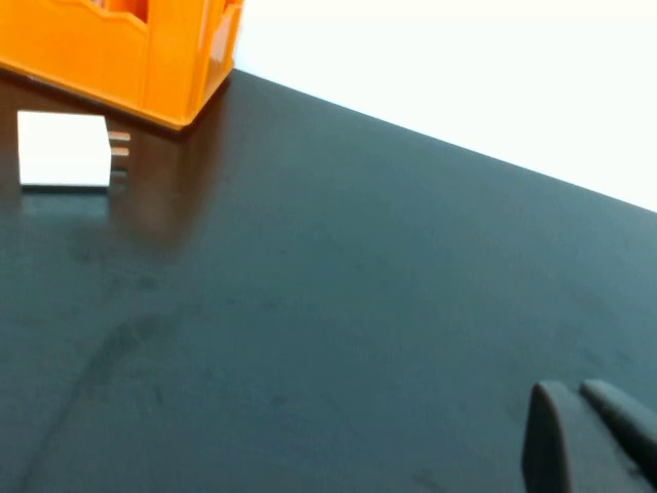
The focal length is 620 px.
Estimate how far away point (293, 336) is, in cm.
37.1
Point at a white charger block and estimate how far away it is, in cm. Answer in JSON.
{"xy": [65, 149], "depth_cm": 38.7}
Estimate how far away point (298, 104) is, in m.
0.575
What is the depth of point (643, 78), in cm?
55.2
